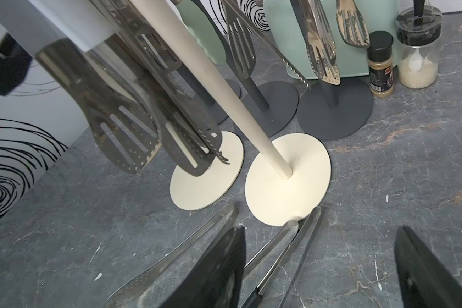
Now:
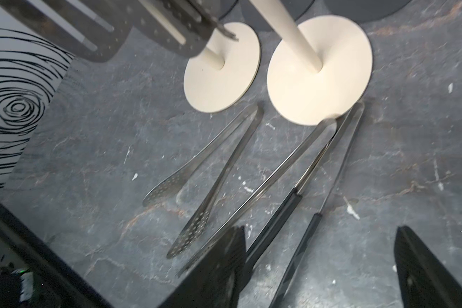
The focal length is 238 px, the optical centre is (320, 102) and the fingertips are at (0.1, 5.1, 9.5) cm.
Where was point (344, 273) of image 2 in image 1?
out of view
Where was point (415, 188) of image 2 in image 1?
[359, 289]
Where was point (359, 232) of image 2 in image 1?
out of view
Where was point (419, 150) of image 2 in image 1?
[364, 252]
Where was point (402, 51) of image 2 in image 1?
[353, 166]
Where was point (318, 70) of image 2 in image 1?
[288, 176]
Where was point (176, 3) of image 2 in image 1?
[195, 141]
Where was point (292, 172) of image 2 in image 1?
[256, 272]
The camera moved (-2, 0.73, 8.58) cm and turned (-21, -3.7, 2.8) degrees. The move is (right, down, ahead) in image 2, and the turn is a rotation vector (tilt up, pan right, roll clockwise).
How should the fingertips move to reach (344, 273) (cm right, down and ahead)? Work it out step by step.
Same point in image 1: out of view, so can't triangulate
Depth ≈ 22.0 cm
Right of the camera ≈ 2.3 cm
Down from the camera ≈ 14.7 cm
From the fingertips = (right, down, depth) - fingertips = (2.3, 14.7, 22.0) - (0.1, 5.1, 9.5) = (2.2, 9.6, 12.5) cm
Between the fingers? no
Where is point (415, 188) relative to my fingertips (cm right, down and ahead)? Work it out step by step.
Same point in image 1: (359, 289)
Lens distortion: small
With the camera's turn undone = (359, 289) rotated by (21, 3.7, -2.8) degrees = (372, 175)
Parallax in x = 372 - 415 = -43 px
Pixels from centre = 372 - 320 = 52 px
Depth = (focal length · move right - pixels from centre · move ahead) / parallax = (238 · (-2) - 52 · 8.58) / (-43) = (-476 - 446.16) / (-43) = -922.16 / (-43) = 21.4 cm
Right of the camera ≈ 8.5 cm
Down from the camera ≈ 7.3 cm
From the fingertips = (right, down, depth) - fingertips = (8.5, 7.3, 21.4) - (0.1, 5.1, 9.5) = (8.4, 2.2, 11.9) cm
Between the fingers? no
